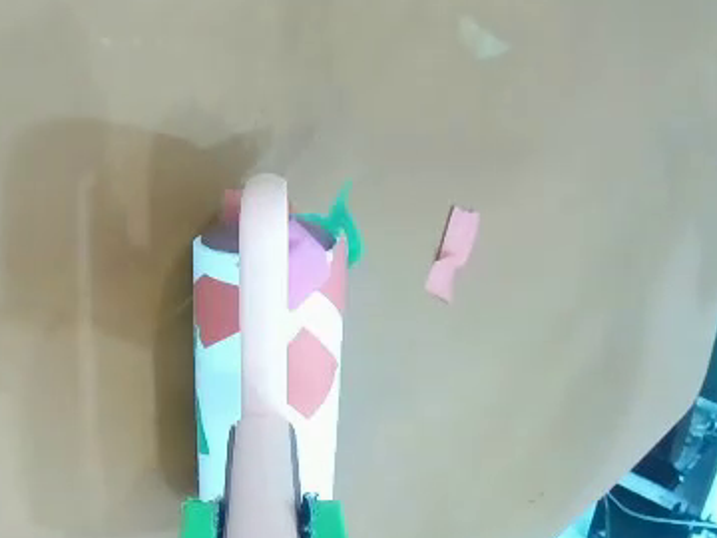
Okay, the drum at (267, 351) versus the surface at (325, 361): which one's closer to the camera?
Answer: The drum at (267, 351).
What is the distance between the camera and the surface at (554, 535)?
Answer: 56.0 cm.
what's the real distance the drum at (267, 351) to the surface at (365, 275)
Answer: 13.7 cm.
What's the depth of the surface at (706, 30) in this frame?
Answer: 56.0 cm.
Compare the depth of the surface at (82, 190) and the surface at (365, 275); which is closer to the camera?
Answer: The surface at (82, 190).
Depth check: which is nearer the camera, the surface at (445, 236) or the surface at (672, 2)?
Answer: The surface at (445, 236).
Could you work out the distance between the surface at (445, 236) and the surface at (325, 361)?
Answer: 14.7 cm.
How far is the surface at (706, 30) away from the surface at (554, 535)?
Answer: 44.7 cm.
